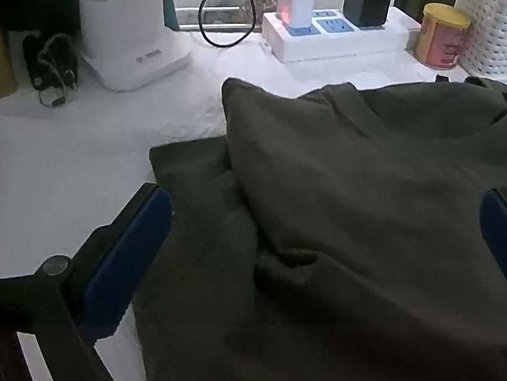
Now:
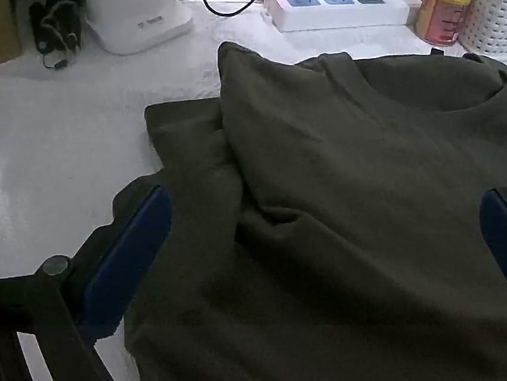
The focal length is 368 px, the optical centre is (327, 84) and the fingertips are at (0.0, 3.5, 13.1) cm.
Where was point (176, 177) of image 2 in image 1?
[189, 221]
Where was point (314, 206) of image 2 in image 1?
[329, 246]
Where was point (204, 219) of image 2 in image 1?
[220, 265]
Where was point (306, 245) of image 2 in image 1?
[324, 285]
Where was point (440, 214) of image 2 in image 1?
[451, 245]
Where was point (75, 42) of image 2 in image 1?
[72, 79]
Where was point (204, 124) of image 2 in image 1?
[212, 165]
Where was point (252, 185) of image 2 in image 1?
[266, 228]
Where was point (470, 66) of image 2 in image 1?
[474, 91]
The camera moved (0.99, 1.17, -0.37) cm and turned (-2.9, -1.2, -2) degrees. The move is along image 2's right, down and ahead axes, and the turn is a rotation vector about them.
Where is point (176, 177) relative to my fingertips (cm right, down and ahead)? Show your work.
In image 1: (189, 221)
Lens distortion: too large to triangulate
Depth by eye: about 19.2 cm
Right of the camera: about -8.6 cm
Down from the camera: about 5.3 cm
From the fingertips = (right, down, depth) - fingertips = (-8.6, 5.3, 19.2) - (0.0, 3.5, 13.1) = (-8.6, 1.8, 6.1) cm
Is that point where the fingertips would close? no
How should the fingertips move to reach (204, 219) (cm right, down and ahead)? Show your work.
In image 1: (220, 265)
Lens distortion: too large to triangulate
Depth by eye: about 17.2 cm
Right of the camera: about -6.3 cm
Down from the camera: about 6.9 cm
From the fingertips = (right, down, depth) - fingertips = (-6.3, 6.9, 17.2) - (0.0, 3.5, 13.1) = (-6.3, 3.4, 4.1) cm
Is that point where the fingertips would close? no
